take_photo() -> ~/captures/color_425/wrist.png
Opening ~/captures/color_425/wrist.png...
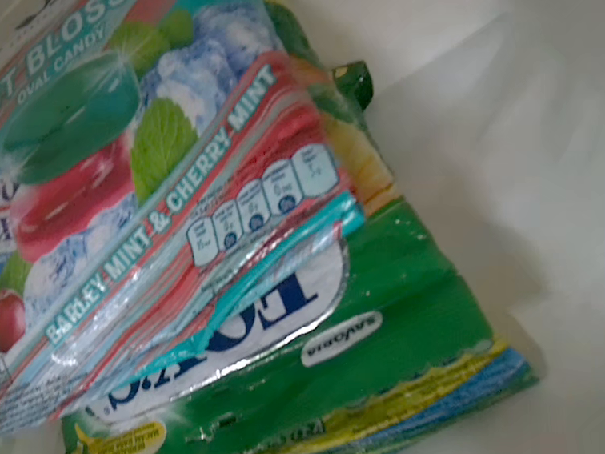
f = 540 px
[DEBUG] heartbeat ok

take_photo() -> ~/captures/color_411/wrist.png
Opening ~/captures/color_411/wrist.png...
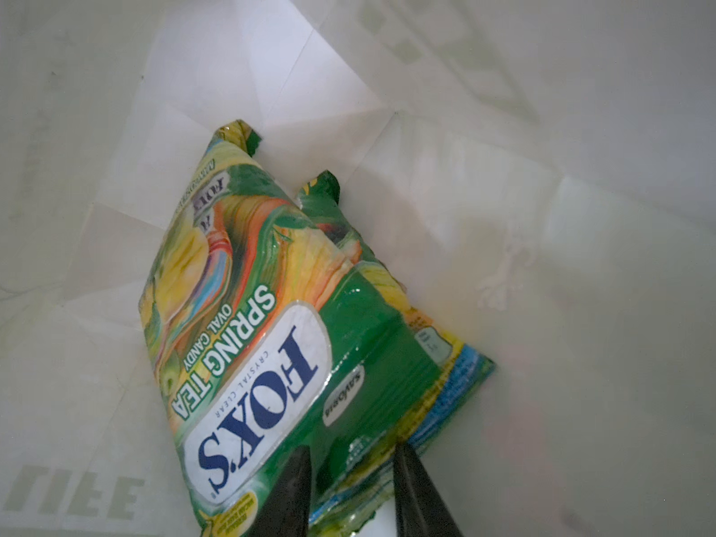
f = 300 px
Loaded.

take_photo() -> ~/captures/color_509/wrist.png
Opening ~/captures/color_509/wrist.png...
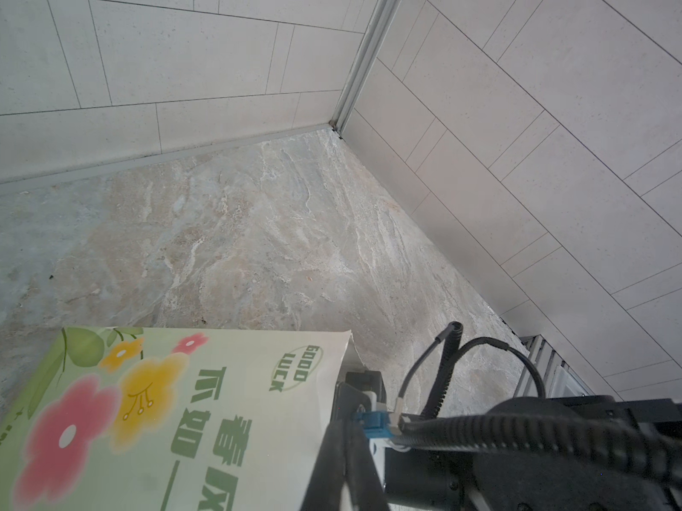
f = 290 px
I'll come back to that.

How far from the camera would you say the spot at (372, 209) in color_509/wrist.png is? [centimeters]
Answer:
66.6 cm
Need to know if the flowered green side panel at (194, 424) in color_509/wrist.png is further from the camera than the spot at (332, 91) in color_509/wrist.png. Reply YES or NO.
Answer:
NO
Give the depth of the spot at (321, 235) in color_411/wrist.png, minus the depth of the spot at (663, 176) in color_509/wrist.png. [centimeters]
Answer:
-36.4 cm
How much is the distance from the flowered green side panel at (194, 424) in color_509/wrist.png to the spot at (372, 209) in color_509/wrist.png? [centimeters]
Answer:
56.2 cm
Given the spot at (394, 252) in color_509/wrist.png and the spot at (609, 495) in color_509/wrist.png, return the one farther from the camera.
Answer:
the spot at (394, 252) in color_509/wrist.png
